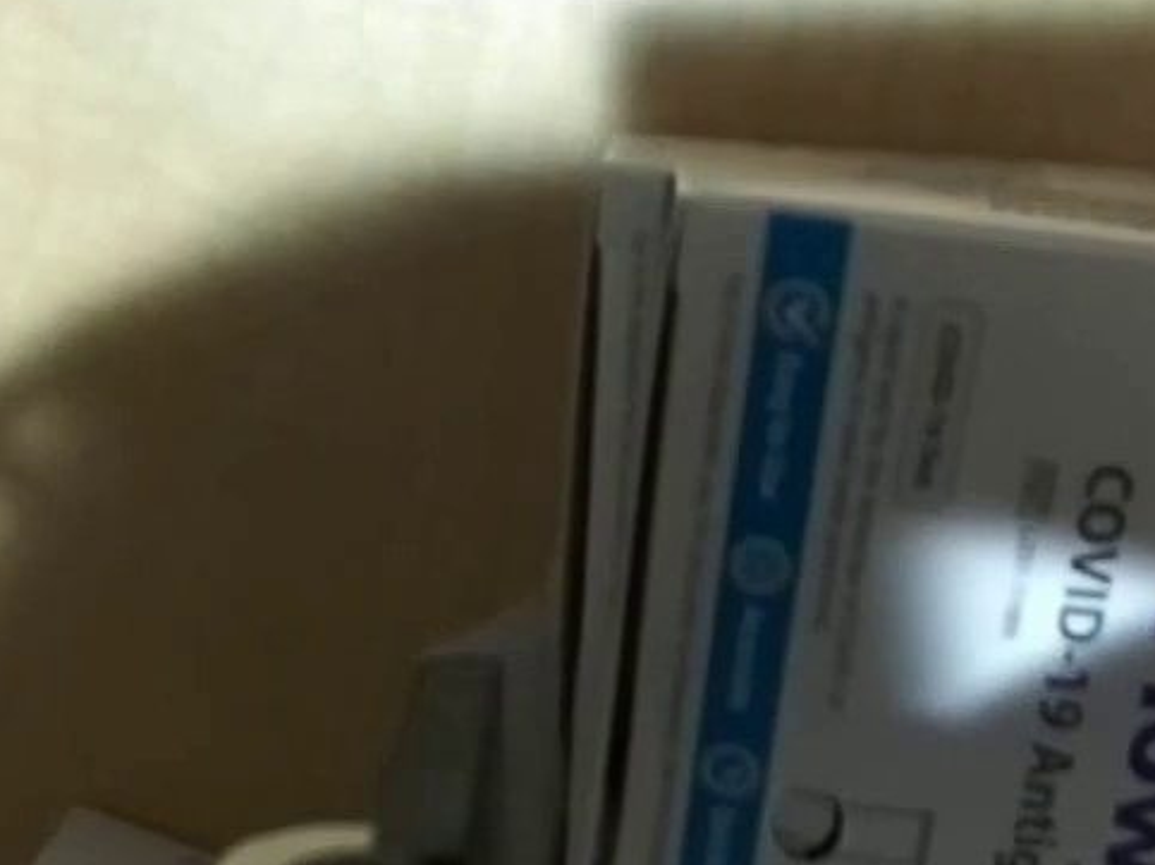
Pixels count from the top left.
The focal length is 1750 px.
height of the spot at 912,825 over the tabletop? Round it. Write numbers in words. Seven centimetres
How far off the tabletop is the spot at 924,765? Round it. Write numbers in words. Seven centimetres
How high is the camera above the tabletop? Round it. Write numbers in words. Twenty-two centimetres
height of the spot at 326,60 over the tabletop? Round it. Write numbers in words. Zero centimetres
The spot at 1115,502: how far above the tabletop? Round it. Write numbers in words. Seven centimetres
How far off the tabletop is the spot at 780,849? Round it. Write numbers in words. Seven centimetres
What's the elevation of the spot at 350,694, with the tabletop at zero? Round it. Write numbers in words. Zero centimetres
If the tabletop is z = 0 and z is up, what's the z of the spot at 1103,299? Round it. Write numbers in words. Seven centimetres
